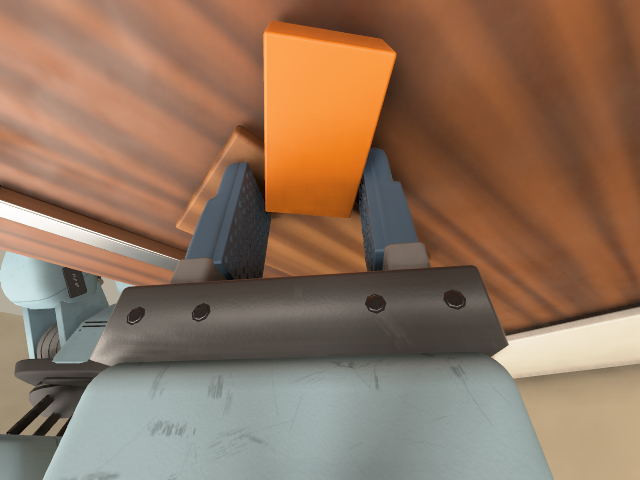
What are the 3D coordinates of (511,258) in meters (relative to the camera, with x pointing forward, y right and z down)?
(0.185, 0.132, 0.013)

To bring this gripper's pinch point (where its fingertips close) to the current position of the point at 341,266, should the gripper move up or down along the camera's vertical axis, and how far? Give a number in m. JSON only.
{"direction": "down", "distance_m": 0.043}

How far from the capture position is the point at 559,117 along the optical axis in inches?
4.15

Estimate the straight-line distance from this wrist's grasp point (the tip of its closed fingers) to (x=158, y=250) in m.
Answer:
0.116

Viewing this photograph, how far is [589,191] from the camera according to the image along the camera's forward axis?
135mm

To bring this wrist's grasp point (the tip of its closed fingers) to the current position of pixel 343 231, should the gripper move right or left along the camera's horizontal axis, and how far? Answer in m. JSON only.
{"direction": "right", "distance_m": 0.018}

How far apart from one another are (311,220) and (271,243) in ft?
0.110

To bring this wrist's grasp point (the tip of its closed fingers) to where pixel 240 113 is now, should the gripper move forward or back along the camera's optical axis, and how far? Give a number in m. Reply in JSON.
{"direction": "back", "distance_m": 0.021}

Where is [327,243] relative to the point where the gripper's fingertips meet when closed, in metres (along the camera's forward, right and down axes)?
(0.034, 0.010, 0.027)

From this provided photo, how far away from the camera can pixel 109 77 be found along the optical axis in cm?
9.8

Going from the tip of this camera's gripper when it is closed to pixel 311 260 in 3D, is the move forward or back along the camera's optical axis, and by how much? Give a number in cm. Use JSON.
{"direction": "forward", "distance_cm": 5.0}

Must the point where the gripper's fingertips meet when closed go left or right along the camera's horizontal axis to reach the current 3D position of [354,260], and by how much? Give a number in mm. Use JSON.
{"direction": "right", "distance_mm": 28}

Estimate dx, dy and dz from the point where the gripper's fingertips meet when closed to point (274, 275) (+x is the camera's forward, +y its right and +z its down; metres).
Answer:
(0.084, -0.031, 0.053)

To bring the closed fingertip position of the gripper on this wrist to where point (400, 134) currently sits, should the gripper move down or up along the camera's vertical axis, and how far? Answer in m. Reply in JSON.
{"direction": "up", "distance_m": 0.020}

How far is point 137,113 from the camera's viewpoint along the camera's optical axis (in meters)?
0.109

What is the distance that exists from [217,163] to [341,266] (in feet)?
0.339

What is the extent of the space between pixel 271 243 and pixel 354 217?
5.5 centimetres

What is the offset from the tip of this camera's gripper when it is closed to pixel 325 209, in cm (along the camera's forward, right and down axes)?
(-1.9, 0.7, 1.2)

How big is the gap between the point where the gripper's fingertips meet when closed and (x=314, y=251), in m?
0.053

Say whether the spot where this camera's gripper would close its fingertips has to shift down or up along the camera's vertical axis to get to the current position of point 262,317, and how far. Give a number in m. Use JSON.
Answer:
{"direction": "down", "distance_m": 0.043}
